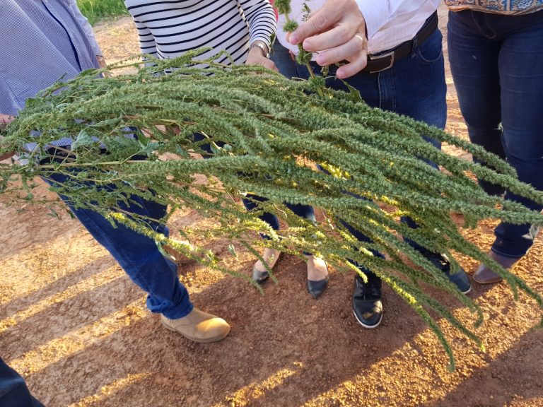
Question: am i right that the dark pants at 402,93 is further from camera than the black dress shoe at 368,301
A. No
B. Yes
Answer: A. No

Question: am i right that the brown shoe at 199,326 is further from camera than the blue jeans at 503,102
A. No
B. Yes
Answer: B. Yes

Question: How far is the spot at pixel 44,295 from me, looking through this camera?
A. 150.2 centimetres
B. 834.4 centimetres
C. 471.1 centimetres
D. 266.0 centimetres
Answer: D. 266.0 centimetres

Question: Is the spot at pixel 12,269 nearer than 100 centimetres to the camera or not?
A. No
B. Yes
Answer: A. No

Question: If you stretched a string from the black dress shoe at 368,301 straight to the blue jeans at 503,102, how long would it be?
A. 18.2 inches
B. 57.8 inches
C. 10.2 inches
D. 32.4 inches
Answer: D. 32.4 inches

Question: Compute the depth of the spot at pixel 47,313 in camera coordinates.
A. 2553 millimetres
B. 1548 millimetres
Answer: A. 2553 millimetres

